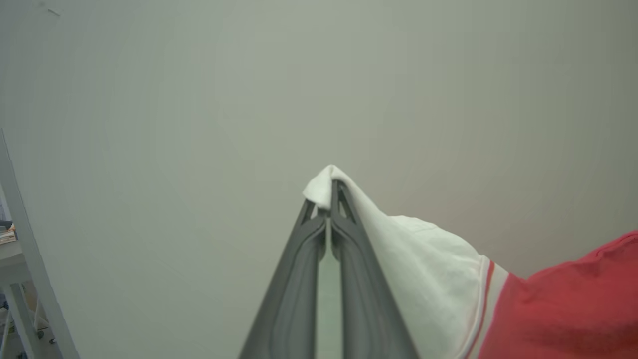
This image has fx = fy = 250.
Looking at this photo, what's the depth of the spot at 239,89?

357 millimetres

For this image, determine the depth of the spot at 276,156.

355 millimetres

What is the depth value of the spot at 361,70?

320 millimetres

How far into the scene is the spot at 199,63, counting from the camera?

373 millimetres

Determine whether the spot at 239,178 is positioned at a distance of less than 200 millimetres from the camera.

no

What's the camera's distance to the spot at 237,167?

357 millimetres

